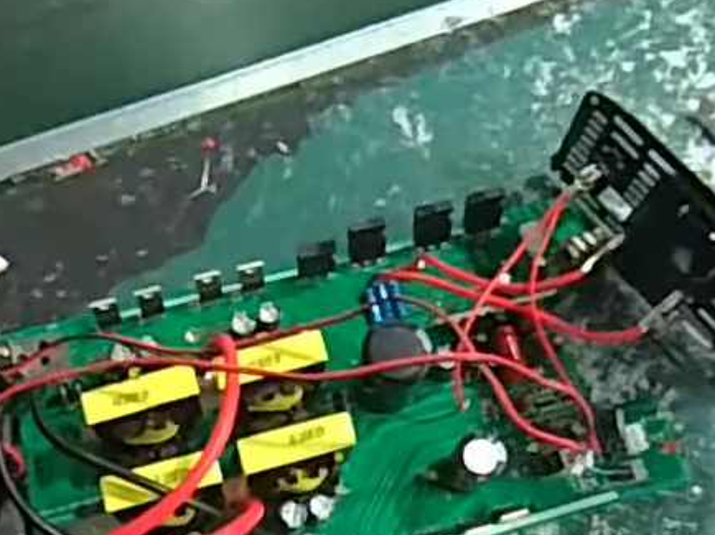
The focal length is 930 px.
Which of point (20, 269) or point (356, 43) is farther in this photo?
point (356, 43)

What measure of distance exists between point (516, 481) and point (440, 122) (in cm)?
16.3

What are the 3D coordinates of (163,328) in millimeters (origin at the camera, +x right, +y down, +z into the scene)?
(-78, 25, 369)

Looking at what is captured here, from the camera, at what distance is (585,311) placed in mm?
393

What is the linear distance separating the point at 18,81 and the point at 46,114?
2.0 centimetres

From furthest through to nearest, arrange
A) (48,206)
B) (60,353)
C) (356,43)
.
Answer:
(356,43) > (48,206) > (60,353)

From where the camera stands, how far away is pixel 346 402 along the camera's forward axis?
364 mm

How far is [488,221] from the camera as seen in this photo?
0.394 metres

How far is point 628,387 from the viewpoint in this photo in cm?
38.0

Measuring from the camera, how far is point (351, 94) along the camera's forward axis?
16.93 inches

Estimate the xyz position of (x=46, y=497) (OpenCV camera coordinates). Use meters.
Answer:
(-0.120, 0.089, 0.345)

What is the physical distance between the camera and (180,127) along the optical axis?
1.380ft

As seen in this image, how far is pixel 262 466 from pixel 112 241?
13.3 cm

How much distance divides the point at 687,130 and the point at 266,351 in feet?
0.724

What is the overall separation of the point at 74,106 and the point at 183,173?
75 mm

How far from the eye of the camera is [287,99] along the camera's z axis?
0.428m

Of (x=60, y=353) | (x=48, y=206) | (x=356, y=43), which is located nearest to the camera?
(x=60, y=353)

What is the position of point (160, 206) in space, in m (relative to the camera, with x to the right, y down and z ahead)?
(-0.086, -0.026, 0.402)

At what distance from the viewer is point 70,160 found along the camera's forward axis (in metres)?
0.411

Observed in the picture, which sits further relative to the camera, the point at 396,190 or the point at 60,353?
the point at 396,190

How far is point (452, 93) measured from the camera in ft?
1.418

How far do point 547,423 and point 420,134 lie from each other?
14.0 centimetres
